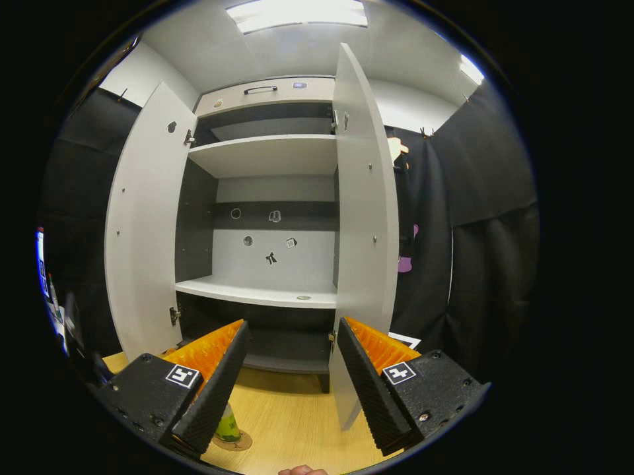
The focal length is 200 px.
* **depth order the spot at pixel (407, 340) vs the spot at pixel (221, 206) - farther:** spot at pixel (221, 206)
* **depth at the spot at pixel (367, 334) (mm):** 118
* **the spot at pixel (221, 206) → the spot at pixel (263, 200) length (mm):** 184
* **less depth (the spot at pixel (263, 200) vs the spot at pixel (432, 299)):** spot at pixel (263, 200)
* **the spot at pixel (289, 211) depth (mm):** 745
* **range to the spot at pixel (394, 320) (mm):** 920
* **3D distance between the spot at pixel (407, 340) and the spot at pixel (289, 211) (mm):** 679
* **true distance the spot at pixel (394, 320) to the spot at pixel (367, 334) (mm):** 985
